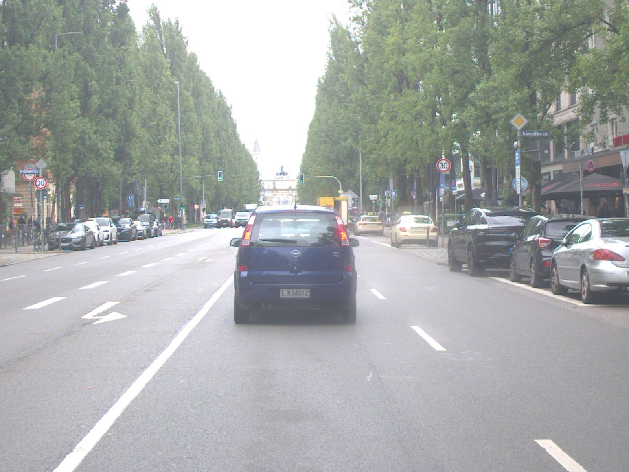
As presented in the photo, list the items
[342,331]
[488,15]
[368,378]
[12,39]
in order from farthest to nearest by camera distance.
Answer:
[12,39] → [488,15] → [342,331] → [368,378]

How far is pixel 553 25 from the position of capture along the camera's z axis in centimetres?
3588

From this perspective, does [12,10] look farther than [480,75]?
Yes

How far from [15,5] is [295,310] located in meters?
58.4

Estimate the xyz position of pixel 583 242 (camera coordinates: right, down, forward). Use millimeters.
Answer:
(4826, 125, 24222)

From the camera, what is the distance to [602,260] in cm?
2185

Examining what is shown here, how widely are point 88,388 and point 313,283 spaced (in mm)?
6211

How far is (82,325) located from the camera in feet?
59.6

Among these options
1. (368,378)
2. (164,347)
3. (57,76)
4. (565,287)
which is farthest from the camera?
(57,76)

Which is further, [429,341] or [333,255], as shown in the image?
[333,255]

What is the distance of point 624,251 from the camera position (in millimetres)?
21547

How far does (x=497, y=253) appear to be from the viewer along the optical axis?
3162cm

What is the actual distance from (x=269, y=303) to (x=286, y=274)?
0.44 metres

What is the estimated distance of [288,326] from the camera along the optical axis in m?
17.8

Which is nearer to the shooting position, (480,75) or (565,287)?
(565,287)

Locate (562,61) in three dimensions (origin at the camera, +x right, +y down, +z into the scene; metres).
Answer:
(6.80, -4.75, 36.93)

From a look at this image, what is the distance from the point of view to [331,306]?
17.9 metres

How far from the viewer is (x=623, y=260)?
21.5 metres

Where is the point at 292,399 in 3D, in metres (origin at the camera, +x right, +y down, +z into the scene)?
(-0.18, 1.33, 11.07)

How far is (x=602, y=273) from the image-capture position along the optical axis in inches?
861

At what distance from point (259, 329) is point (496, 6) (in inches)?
1774

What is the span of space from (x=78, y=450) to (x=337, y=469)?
5.57 ft

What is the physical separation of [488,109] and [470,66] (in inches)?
145
